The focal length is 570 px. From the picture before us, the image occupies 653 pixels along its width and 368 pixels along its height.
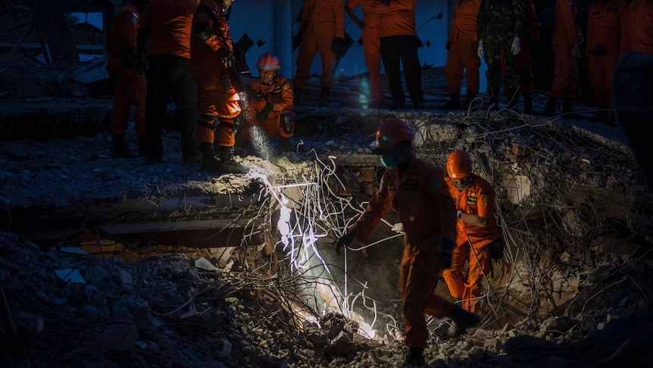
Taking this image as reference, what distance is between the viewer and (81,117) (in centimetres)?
752

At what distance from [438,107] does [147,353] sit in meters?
5.77

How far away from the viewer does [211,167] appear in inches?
227

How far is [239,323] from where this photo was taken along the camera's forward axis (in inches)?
182

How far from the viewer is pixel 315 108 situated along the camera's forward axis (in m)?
7.78

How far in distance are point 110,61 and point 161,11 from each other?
1029mm

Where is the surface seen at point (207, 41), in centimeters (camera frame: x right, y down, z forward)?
(-109, -130, 523)

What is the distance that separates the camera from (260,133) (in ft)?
23.5

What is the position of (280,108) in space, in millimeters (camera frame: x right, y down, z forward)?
(-553, -905, 6926)

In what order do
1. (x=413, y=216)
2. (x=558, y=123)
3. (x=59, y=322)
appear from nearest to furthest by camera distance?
(x=59, y=322) < (x=413, y=216) < (x=558, y=123)

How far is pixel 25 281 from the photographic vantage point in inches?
148

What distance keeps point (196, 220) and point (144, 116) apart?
1.80 meters

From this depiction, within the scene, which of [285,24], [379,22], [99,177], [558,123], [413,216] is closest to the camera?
[413,216]

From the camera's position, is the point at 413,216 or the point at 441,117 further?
the point at 441,117

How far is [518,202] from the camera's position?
21.5 feet

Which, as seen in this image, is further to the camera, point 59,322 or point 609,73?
point 609,73

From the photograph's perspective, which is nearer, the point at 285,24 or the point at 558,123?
the point at 558,123

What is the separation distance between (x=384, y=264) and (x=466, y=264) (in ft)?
3.46

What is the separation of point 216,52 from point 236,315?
7.94 ft

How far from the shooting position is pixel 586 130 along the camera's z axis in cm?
614

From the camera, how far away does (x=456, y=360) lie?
13.8ft

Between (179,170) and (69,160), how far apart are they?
4.55 feet

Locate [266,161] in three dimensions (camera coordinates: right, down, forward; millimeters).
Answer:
(-690, -260, 6578)
